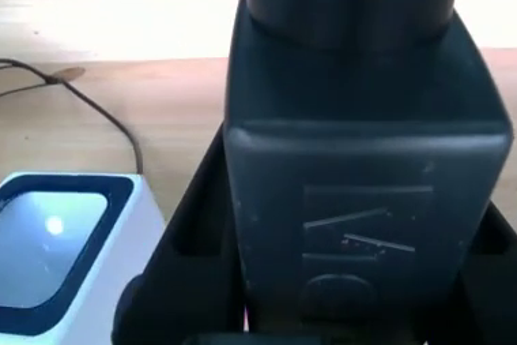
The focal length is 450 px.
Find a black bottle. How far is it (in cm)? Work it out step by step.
Pixel: (369, 130)
Endpoints: (226, 116), (506, 116)
Apparent size = 506 - 226 = 280 px
Actual size ≈ 3.5 cm
Distance = focal length * actual size / apparent size = 450 * 3.5 / 280 = 5.6 cm
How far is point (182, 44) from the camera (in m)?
0.530
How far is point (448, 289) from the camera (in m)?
0.074
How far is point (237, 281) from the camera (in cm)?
7.7
